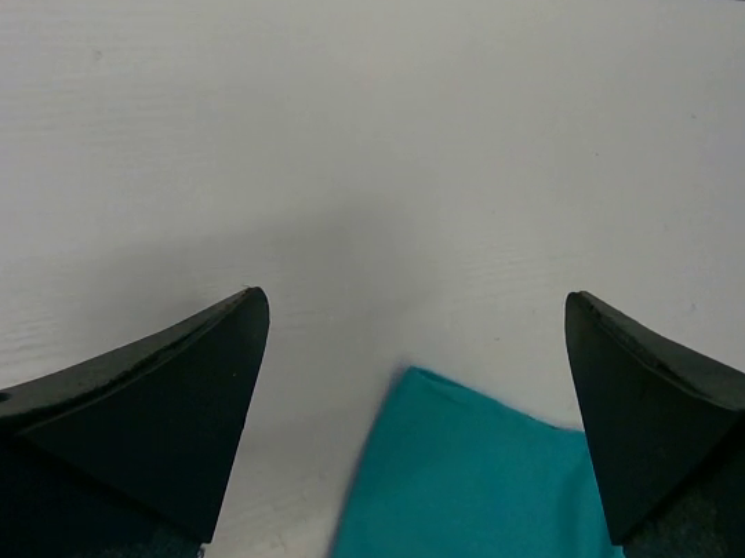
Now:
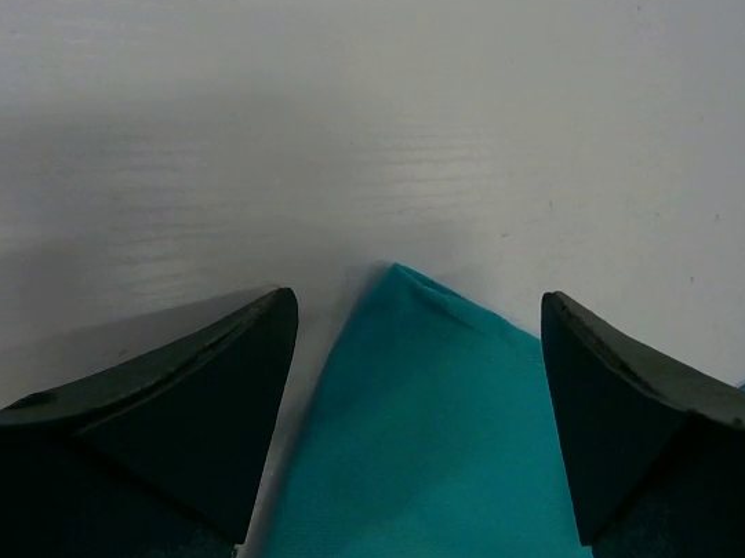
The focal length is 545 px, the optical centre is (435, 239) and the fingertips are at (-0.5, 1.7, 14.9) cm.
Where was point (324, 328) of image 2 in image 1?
[359, 424]
